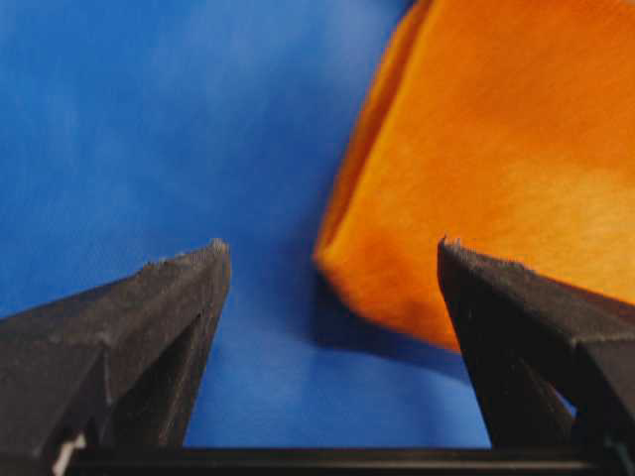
The scene depth at the towel near (496, 150) is 203 mm.
The spot at (111, 227) is at a depth of 200 mm.
The spot at (626, 188) is at a depth of 195 mm.
Taking depth into account, the towel near (496, 150) and the spot at (626, 188) are 41 mm apart.
Measured from the camera, the spot at (592, 228) is 191 mm away.
Between the spot at (397, 112) and the spot at (451, 379), the object deeper in the scene is the spot at (397, 112).
The estimated depth of the spot at (278, 351) from the camera is 181 mm.
